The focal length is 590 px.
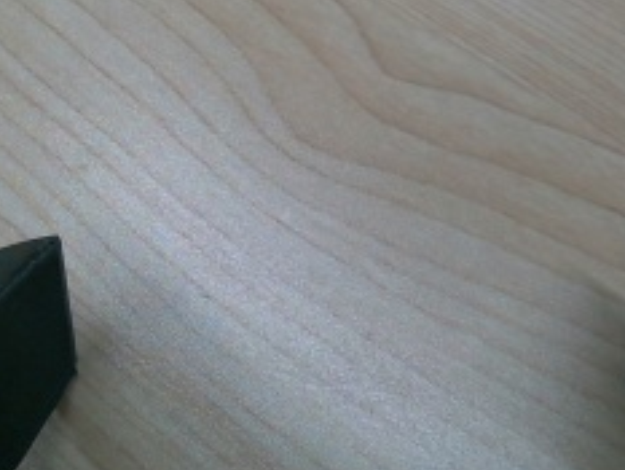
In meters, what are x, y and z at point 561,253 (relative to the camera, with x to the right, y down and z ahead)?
(0.045, 0.003, 0.106)

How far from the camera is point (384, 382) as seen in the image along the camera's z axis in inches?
3.79

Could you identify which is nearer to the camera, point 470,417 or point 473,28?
point 470,417

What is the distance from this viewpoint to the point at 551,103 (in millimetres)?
121

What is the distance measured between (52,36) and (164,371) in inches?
3.19

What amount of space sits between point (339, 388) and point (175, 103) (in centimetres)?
6.6

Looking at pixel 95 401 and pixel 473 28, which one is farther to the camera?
pixel 473 28

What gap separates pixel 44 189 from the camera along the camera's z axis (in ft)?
0.363

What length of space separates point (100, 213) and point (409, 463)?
2.74 inches

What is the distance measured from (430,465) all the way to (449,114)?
0.067m

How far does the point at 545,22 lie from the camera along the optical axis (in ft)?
0.427

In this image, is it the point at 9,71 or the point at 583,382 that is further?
the point at 9,71

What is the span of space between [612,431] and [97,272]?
90 millimetres

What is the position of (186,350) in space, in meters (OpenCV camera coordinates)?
(-0.021, 0.019, 0.098)

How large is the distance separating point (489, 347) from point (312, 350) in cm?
3.0

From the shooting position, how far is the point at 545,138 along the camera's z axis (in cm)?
11.7

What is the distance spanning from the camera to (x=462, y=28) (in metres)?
0.129

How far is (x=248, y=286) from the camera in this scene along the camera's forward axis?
4.05 inches

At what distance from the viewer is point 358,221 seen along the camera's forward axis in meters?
0.108

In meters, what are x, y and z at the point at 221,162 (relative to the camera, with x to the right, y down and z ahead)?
(-0.018, -0.014, 0.114)

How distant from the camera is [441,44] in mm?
127
